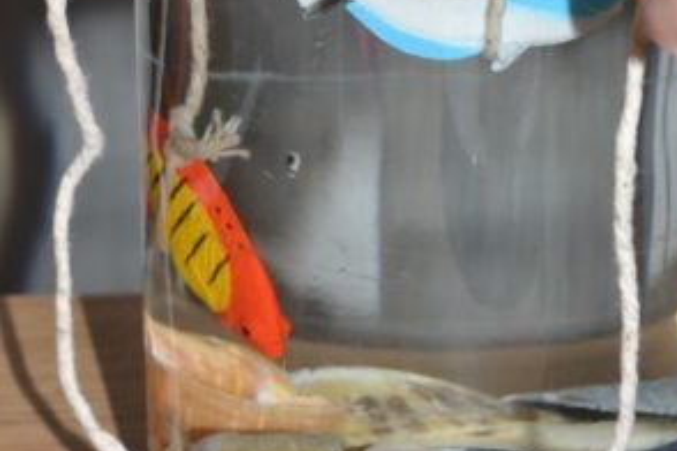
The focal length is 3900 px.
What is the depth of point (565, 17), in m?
0.63
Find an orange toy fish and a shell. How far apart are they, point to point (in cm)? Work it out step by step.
Orange toy fish: at (215, 249), depth ~ 66.0 cm
Shell: at (401, 406), depth ~ 66.8 cm
Difference in the image plane ~ 4.2 cm
Depth difference = 66.8 - 66.0 = 0.8 cm
Total distance = sqrt(difference in the image plane**2 + depth difference**2) = sqrt(4.2**2 + 0.8**2) = 4.3 cm
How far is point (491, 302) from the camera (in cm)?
67.1
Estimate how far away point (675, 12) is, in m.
0.54
